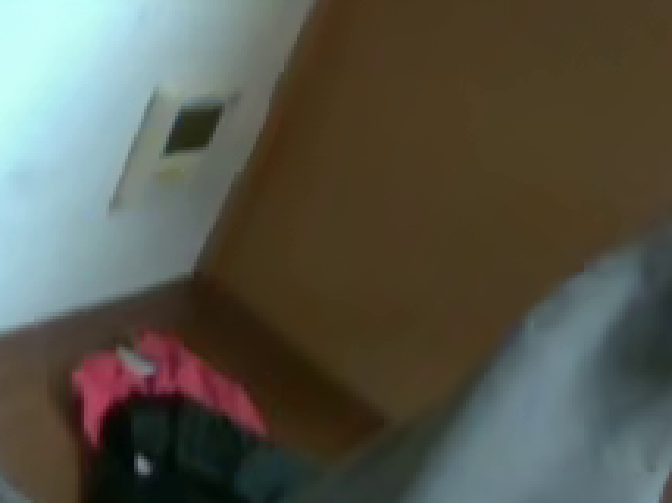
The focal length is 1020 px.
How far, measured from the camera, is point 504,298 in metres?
1.053

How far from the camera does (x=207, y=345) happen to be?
1.099m

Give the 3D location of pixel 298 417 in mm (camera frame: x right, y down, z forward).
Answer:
(-42, 169, 1061)

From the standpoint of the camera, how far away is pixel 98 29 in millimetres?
808

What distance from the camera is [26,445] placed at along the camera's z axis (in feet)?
2.711

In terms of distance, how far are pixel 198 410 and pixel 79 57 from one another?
33.0 cm

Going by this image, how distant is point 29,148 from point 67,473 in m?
0.274

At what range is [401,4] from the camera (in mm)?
1053

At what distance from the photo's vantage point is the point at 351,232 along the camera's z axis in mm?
1125

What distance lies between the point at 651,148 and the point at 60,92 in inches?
20.22

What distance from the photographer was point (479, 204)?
1049 millimetres

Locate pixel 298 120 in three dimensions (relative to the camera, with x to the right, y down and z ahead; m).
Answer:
(-0.044, -0.143, 1.130)

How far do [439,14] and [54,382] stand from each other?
514 mm

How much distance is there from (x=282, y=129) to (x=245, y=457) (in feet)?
1.359

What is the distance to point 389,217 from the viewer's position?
1099 mm

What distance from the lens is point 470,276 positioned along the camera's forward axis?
1.068m

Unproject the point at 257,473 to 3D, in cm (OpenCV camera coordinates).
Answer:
(-6.6, 18.3, 85.0)
